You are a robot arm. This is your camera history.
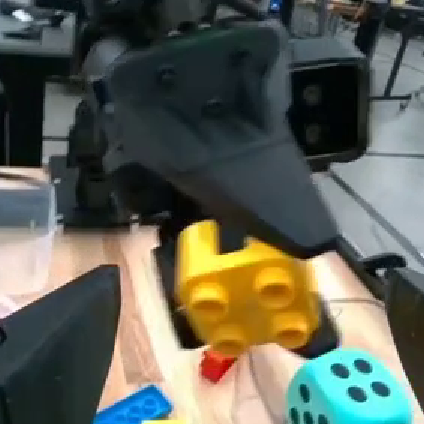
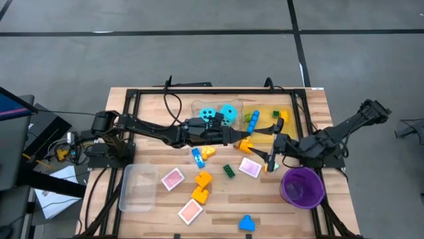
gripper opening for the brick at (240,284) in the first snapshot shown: 3.6cm
